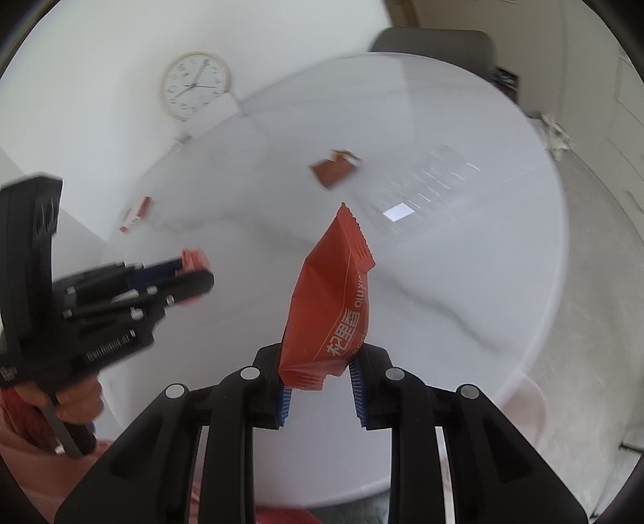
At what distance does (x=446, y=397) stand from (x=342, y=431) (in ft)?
0.541

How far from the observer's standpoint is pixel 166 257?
410 millimetres

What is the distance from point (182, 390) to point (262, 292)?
9.08 inches

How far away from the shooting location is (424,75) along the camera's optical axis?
1.431ft

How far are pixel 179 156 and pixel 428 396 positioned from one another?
2.912ft

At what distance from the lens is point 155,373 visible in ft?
0.960

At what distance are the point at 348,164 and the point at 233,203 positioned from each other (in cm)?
20.6

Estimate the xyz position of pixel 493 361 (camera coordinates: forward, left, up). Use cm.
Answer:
(17.3, -15.5, -8.8)

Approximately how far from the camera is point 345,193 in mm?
324

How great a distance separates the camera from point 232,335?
0.918 ft

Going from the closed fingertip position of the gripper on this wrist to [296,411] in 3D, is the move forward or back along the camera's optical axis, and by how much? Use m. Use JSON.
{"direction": "forward", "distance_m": 0.084}

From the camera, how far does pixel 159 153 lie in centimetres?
75.7

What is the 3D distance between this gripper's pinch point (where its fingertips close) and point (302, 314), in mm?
41

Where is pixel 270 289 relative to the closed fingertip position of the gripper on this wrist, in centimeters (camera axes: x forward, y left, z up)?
(16.3, 6.2, 0.7)

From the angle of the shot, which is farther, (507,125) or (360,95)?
(360,95)

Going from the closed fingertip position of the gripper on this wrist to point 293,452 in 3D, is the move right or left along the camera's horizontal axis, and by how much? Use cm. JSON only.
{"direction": "left", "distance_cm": 2.9}

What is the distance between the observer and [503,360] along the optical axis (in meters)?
0.169

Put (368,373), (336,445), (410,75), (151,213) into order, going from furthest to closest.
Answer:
(151,213), (410,75), (336,445), (368,373)

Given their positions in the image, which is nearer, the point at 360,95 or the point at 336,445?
the point at 336,445

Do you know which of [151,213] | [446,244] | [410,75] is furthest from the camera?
[151,213]

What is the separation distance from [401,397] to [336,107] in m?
0.545

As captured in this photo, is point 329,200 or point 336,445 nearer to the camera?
point 336,445

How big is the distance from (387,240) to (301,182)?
172mm

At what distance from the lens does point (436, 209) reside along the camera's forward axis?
26.6 cm

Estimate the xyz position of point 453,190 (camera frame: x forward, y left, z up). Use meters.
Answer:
(0.268, -0.164, 0.092)

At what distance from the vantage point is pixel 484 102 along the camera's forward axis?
0.330 metres

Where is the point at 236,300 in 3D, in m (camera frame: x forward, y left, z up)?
(0.301, 0.108, -0.046)
